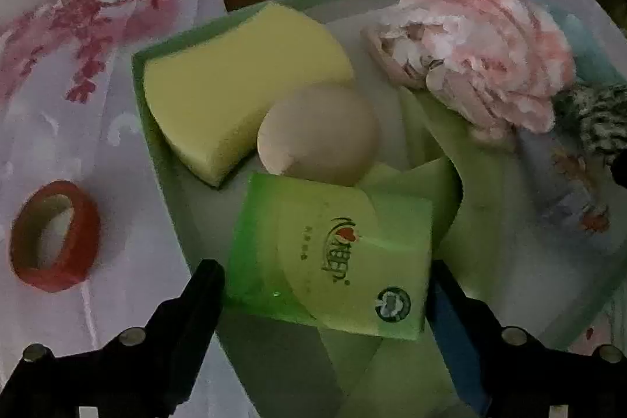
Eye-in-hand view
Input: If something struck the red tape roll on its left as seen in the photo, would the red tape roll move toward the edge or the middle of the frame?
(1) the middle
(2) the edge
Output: 1
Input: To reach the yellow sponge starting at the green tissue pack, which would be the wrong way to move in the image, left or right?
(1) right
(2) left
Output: 1
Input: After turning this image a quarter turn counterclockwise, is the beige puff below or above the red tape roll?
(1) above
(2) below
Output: 1
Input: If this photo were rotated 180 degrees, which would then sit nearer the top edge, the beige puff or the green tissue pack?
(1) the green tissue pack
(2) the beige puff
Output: 1
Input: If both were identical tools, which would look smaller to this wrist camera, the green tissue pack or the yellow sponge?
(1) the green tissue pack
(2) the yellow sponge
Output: 2
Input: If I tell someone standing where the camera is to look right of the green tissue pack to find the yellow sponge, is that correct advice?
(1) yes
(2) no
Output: 2
